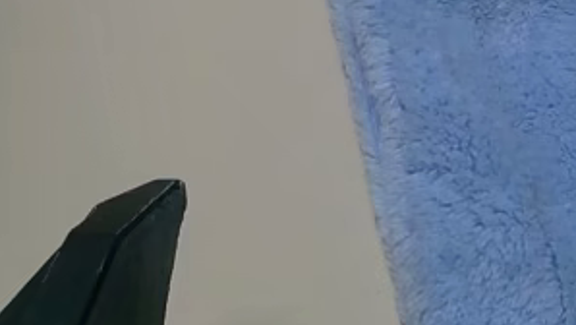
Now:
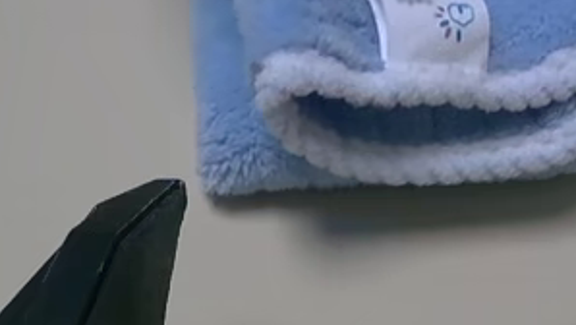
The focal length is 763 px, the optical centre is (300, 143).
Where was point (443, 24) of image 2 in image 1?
moved
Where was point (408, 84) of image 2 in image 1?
moved
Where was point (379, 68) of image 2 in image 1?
moved
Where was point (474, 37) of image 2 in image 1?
moved
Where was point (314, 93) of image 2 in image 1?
moved
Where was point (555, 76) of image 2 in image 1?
moved
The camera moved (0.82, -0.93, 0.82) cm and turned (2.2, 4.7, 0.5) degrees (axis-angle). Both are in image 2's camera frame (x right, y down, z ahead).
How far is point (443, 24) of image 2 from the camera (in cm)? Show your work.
Match in image 1: it moved, so can't triangulate
Depth by eye ~ 17.4 cm
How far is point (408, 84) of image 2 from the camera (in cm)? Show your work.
Match in image 1: it moved, so can't triangulate
Depth by eye ~ 16.5 cm
